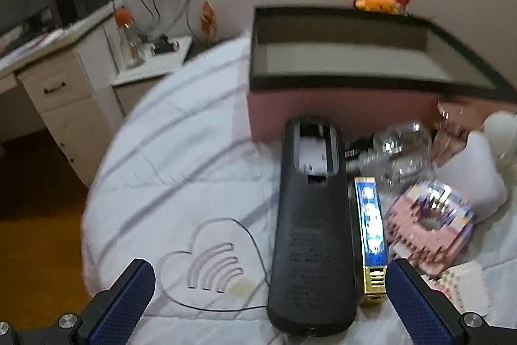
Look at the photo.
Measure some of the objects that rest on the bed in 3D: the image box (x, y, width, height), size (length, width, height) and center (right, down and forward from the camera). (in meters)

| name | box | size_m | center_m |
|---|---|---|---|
| black remote control | [267, 119, 90, 217] | [0.135, 0.041, 0.026] | [0.032, 0.024, 0.157] |

